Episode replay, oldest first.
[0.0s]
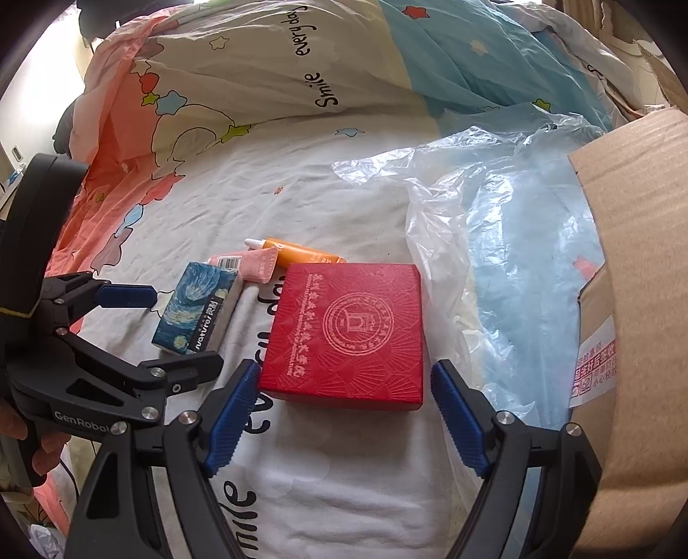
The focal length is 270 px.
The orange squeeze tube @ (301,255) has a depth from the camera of 171 mm.
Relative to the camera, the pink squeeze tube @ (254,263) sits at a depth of 166 mm.
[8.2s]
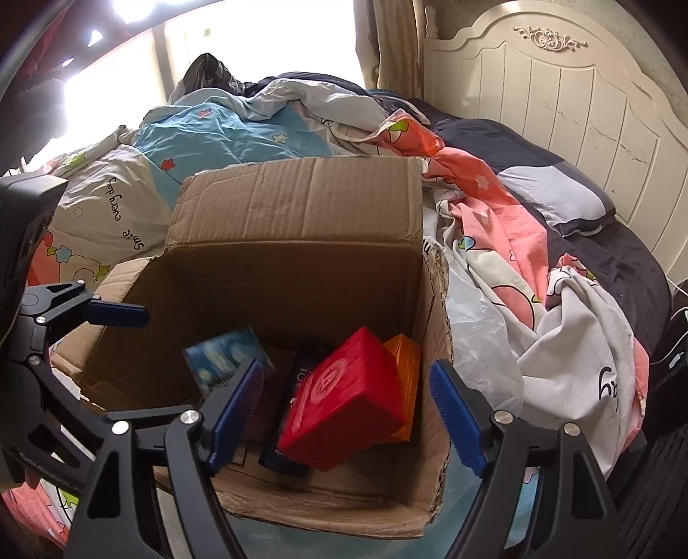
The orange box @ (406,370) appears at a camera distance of 177 mm.
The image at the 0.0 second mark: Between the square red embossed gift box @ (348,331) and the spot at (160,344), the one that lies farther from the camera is the spot at (160,344).
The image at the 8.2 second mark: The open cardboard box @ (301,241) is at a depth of 182 mm.
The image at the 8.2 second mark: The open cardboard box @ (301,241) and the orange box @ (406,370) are 117 mm apart.
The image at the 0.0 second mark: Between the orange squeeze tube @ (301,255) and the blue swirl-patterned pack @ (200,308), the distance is 73 mm.
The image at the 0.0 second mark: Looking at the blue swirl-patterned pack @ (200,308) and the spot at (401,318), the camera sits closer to the spot at (401,318).
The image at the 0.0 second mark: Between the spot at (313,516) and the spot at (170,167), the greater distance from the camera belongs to the spot at (170,167).
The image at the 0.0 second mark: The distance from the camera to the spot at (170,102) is 290 mm.
